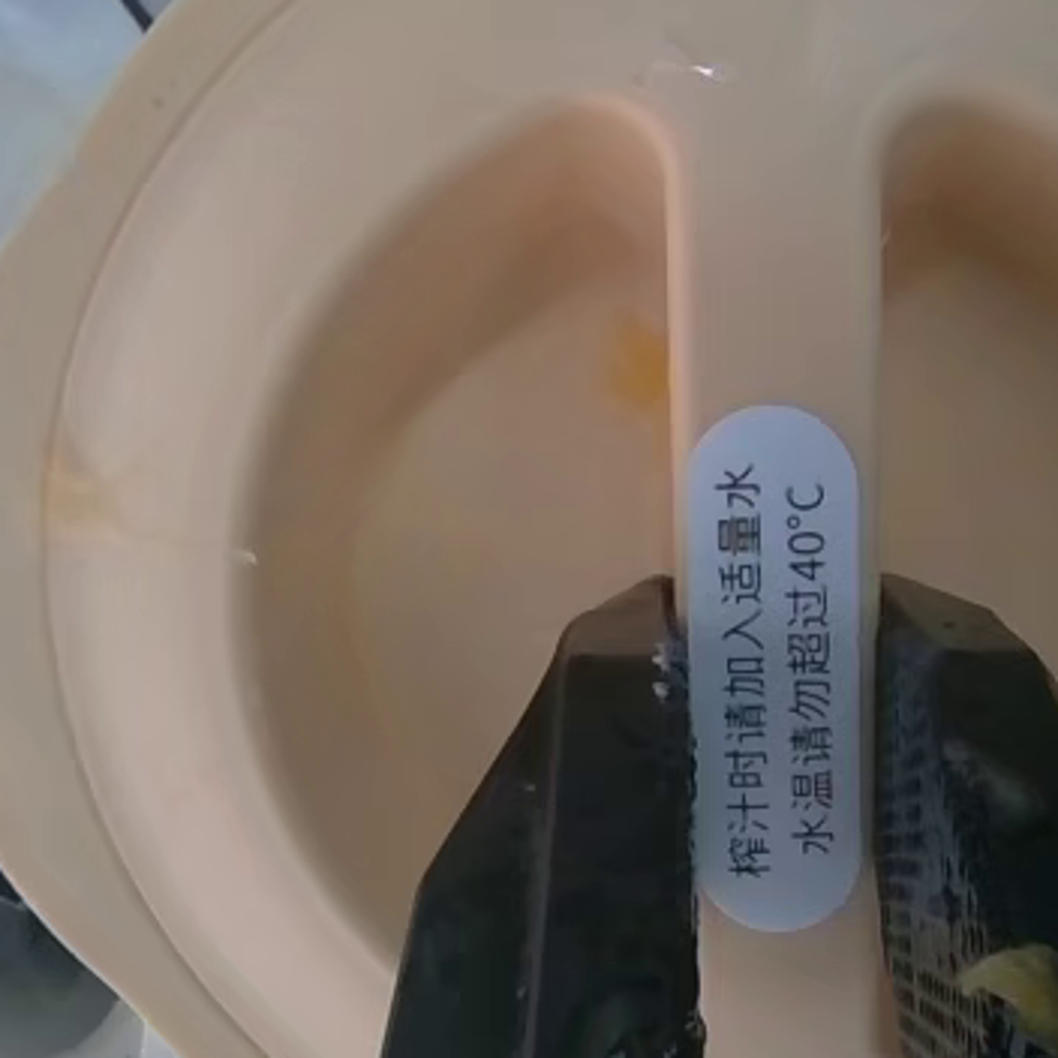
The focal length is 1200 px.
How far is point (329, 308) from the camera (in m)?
0.099
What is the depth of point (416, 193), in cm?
9.8
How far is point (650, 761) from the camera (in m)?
0.072
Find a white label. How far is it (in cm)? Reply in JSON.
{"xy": [767, 482], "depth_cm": 9.0}
